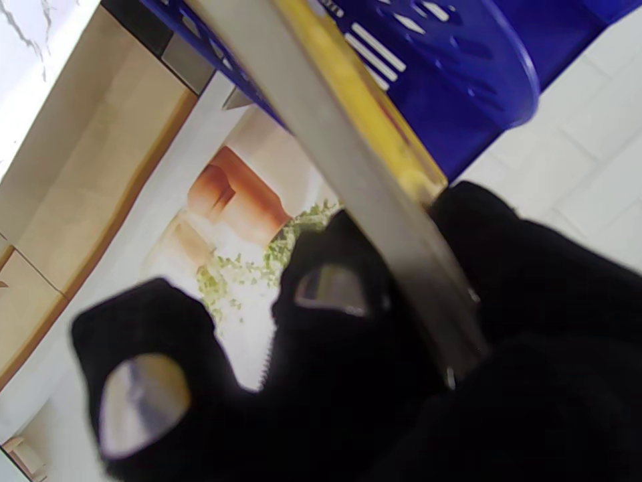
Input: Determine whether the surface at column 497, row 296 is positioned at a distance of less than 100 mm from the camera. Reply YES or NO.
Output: YES
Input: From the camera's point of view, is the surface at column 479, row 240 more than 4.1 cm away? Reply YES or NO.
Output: YES
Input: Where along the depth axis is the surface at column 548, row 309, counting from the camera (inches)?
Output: 2.4 in
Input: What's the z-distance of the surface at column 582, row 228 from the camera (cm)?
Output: 35.7 cm
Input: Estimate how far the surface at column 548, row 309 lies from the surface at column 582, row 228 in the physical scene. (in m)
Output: 0.370 m
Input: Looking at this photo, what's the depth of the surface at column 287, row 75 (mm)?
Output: 69 mm
